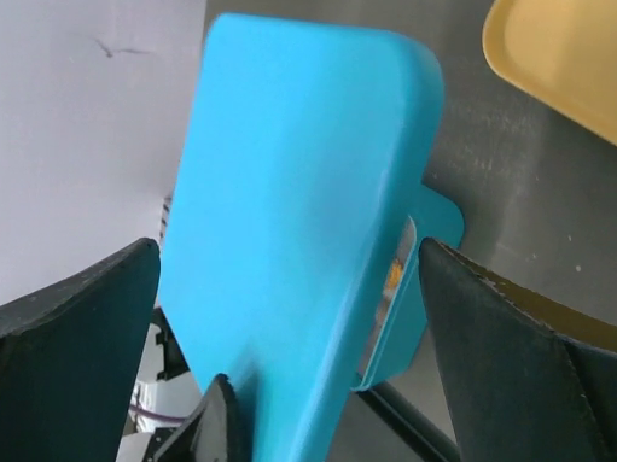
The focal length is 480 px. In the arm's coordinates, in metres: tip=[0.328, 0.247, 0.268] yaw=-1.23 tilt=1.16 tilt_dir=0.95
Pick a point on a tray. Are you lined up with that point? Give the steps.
Tray: at (586, 27)
Going straight down, the gripper lands at: (325, 242)
Gap right in the picture ~ -0.005 m (as if seen from straight overhead; perspective puts the point's pixel right of the landing spot)
Gap up in the picture ~ 0.117 m
Picture right, in the arm's axes = (cos(yaw), sin(yaw)) = (cos(-1.23), sin(-1.23)) = (0.334, -0.942)
Picture up, in the arm's axes = (-sin(yaw), cos(yaw)) = (0.942, 0.334)
Move = gap right * picture right + gap up * picture up = -0.005 * (0.334, -0.942) + 0.117 * (0.942, 0.334) = (0.109, 0.044) m
Target = tip + move = (0.328, 0.247) + (0.109, 0.044) = (0.437, 0.291) m
Distance to move = sqrt(0.109**2 + 0.044**2) = 0.118 m
Lined up (within 0.02 m)? 0.118 >= 0.02, so no
